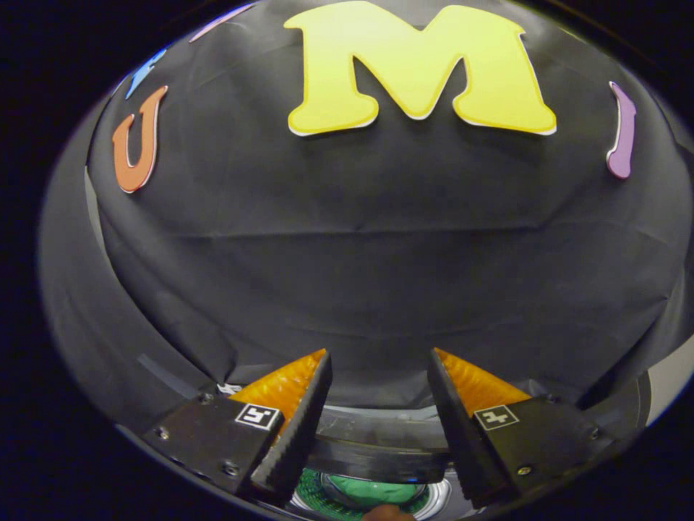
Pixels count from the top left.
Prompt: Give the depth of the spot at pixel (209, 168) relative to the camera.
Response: 335 millimetres.

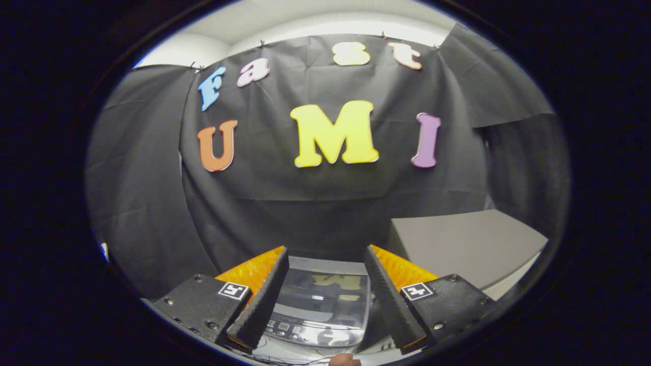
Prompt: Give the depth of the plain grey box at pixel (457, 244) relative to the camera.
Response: 214 millimetres.

